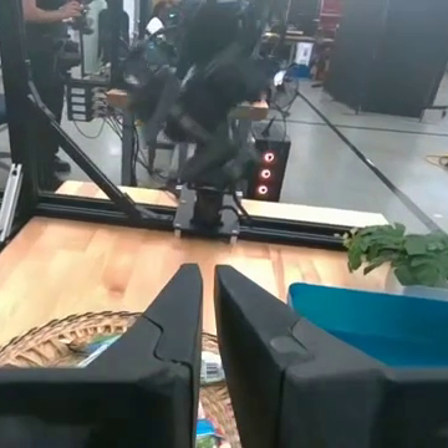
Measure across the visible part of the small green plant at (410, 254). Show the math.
Actual size ≈ 7.6 cm
Edge pixels: (405, 285), (415, 234)
Apparent size = √((415 − 405)² + (285 − 234)²) = 52 px
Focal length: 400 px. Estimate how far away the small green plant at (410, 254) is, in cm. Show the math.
Depth = focal length × actual size / apparent size = 400 × 7.6 / 52 = 58.5 cm
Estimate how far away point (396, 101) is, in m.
5.214
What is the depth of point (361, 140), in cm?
513.9
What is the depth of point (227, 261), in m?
0.727
